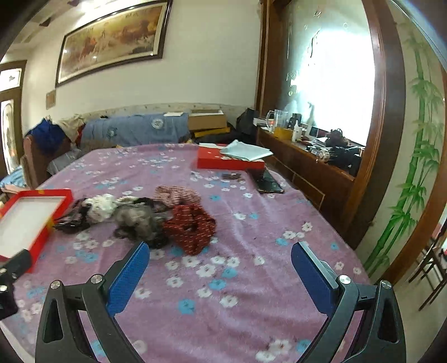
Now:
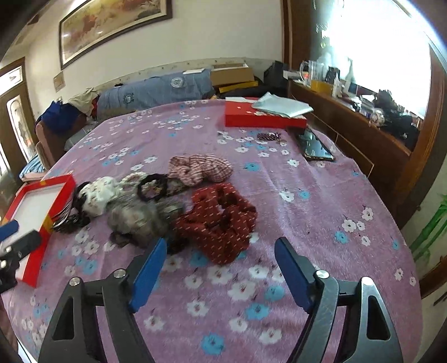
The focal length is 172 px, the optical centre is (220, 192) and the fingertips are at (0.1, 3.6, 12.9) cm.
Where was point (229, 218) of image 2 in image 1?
[197, 223]
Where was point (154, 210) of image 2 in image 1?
[151, 212]
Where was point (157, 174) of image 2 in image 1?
[146, 198]
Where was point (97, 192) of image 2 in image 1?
[100, 204]
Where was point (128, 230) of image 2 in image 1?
[133, 223]
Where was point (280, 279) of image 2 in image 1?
[232, 265]
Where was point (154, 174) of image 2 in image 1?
[143, 198]
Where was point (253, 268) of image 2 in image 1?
[214, 258]
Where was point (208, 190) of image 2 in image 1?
[184, 206]
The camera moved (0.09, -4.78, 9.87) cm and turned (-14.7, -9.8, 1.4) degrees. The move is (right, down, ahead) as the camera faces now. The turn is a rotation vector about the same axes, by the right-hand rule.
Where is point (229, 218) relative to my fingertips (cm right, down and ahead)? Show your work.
Same point in image 1: (197, 223)
Lens distortion: small
With the camera's turn undone = (197, 223) rotated by (14.7, 9.8, -1.4) degrees = (227, 179)
Disparity in y = 179 - 218 = -39 px
Pixels from centre = 179 - 192 = -13 px
Depth = (focal length * move down - pixels from centre * move ahead) / disparity = (172 * (-4.78) - (-13) * 9.87) / (-39) = (-822.16 - (-128.31)) / (-39) = -693.85 / (-39) = 17.8 cm
Right of the camera = (x - centre x) * depth / focal length = (229 - 220) * 17.8 / 172 = 0.9 cm
Down from the camera = (y - centre y) * depth / focal length = (218 - 192) * 17.8 / 172 = 2.7 cm
From the fingertips = (right, down, depth) - fingertips = (0.9, 2.7, 17.8) - (0.1, 3.6, 12.9) = (0.8, -0.9, 4.9) cm
Is that point where the fingertips would close? no
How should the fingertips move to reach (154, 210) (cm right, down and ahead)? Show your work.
Same point in image 1: (151, 212)
Lens distortion: small
With the camera's turn undone = (151, 212) rotated by (14.7, 9.8, -1.4) degrees = (183, 169)
Disparity in y = 169 - 210 = -41 px
Pixels from centre = 169 - 192 = -23 px
Depth = (focal length * move down - pixels from centre * move ahead) / disparity = (172 * (-4.78) - (-23) * 9.87) / (-41) = (-822.16 - (-227.01)) / (-41) = -595.15 / (-41) = 14.5 cm
Right of the camera: about -5.9 cm
Down from the camera: about 1.6 cm
From the fingertips = (right, down, depth) - fingertips = (-5.9, 1.6, 14.5) - (0.1, 3.6, 12.9) = (-6.0, -2.0, 1.6) cm
Is that point where the fingertips would close? no
